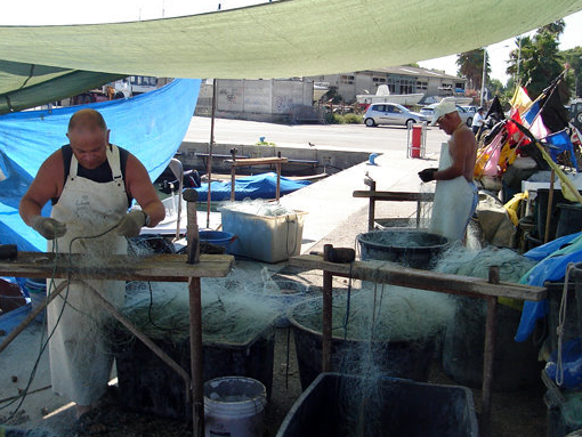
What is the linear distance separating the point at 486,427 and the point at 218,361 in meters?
1.45

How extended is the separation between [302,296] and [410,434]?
6.76ft

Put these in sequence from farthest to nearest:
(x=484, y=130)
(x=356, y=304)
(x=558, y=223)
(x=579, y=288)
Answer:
(x=484, y=130) > (x=558, y=223) > (x=356, y=304) > (x=579, y=288)

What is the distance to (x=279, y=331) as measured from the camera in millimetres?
4994

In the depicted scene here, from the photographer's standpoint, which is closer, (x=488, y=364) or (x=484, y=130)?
(x=488, y=364)

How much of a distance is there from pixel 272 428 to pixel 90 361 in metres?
1.11

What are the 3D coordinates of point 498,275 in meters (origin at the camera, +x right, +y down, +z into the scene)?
(0.95, 0.26, 2.76)

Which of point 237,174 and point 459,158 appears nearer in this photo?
point 459,158

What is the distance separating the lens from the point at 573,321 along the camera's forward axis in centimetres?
285

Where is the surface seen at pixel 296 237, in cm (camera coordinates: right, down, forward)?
(6, 22, 684)

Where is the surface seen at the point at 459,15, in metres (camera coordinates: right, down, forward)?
(0.95, -1.15, 3.40)

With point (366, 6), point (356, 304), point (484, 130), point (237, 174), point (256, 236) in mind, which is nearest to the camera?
point (366, 6)

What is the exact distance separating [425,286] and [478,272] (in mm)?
829

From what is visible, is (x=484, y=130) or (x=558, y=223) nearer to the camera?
(x=558, y=223)

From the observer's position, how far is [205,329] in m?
3.60

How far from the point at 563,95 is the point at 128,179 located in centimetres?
868

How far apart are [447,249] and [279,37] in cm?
196

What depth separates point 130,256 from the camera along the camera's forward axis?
3.14 m

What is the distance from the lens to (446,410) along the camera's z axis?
272 cm

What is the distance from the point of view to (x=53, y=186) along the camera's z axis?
3.26 m

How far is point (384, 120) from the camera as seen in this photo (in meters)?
35.4

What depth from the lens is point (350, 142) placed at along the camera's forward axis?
2375 centimetres

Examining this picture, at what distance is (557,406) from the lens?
8.71 feet
